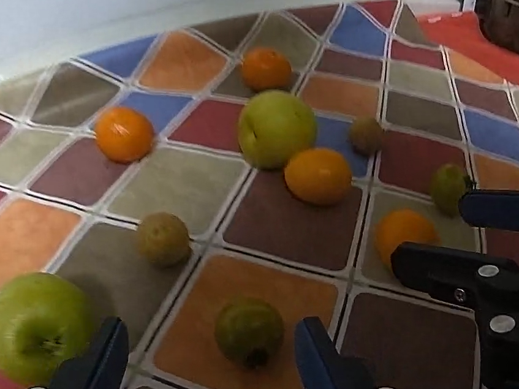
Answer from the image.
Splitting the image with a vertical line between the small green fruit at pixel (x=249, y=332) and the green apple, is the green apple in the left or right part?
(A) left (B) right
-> (A) left
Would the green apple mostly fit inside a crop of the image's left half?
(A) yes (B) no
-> (A) yes
